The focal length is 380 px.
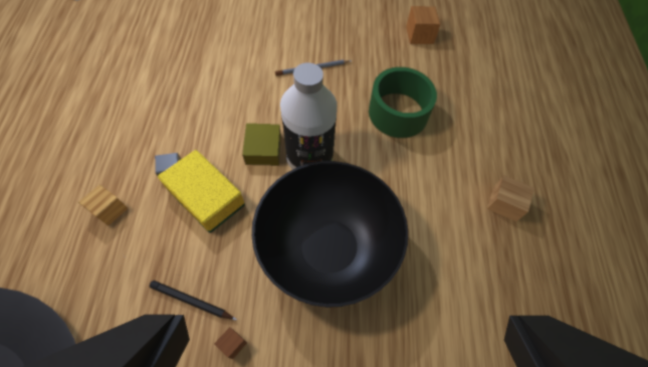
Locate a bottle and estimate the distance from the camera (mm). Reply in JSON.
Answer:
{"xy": [308, 118], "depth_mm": 419}

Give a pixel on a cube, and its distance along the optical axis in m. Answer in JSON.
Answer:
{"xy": [103, 204], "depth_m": 0.460}

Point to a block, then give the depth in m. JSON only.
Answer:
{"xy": [230, 343], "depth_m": 0.392}

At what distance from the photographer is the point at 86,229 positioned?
0.477 meters

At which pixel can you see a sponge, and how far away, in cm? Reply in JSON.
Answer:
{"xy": [202, 190], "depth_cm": 46.6}

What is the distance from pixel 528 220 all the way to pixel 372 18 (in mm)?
425

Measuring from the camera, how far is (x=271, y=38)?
64.0 cm

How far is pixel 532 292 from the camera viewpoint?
445 millimetres

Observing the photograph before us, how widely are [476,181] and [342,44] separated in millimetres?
313

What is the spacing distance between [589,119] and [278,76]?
49.3 cm

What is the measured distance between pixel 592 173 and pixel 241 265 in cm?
50.9

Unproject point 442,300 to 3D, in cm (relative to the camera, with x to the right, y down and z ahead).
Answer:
(14.3, 14.0, 43.9)

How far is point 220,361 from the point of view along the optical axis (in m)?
0.407

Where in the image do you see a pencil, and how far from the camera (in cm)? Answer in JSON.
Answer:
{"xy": [190, 300], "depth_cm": 42.9}

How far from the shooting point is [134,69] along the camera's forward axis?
59.9 cm

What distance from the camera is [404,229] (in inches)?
16.45

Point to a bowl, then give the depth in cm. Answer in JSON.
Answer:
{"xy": [330, 233], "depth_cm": 47.4}

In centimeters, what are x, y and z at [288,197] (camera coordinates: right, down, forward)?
(-4.1, 1.8, 46.6)

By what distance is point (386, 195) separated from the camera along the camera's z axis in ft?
1.470

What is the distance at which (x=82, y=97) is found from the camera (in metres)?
0.573
